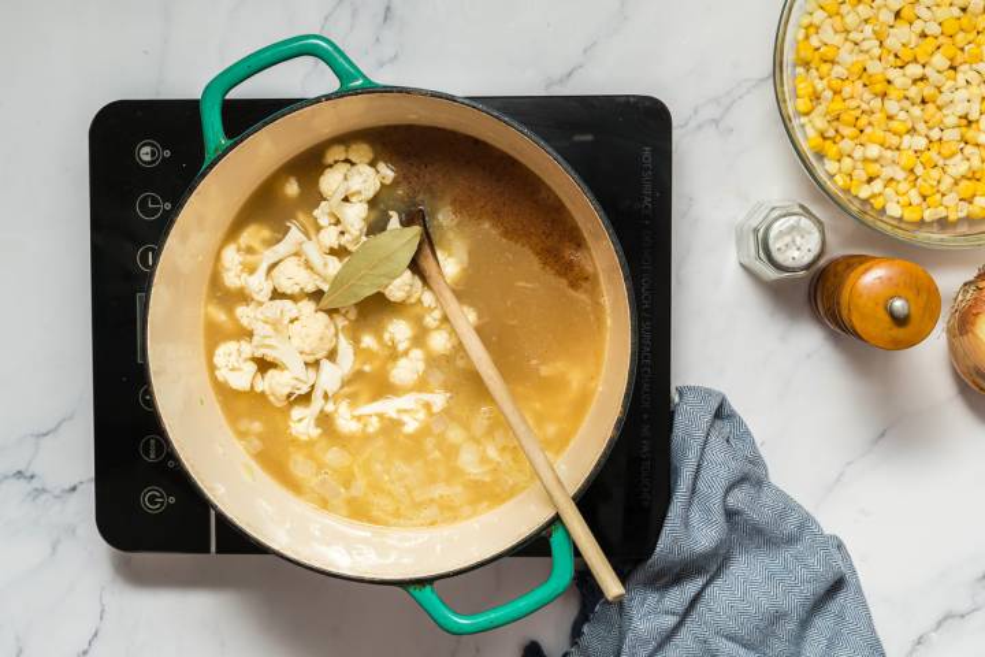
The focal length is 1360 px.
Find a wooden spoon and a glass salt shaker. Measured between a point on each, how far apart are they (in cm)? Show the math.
Wooden spoon: at (513, 411), depth ≈ 74.5 cm
Glass salt shaker: at (780, 240), depth ≈ 80.9 cm
Offset in the image plane ≈ 18.7 cm
Depth offset = 80.9 − 74.5 = 6.4 cm
Straight-line distance = √(offset in the image plane² + depth offset²) = √(18.7² + 6.4²) = 19.8 cm
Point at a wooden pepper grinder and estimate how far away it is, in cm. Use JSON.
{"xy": [877, 300], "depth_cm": 76.3}
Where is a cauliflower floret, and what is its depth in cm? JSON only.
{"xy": [406, 408], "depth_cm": 78.4}
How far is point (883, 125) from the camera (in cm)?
81.2
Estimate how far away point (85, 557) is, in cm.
86.0
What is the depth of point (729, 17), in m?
0.832
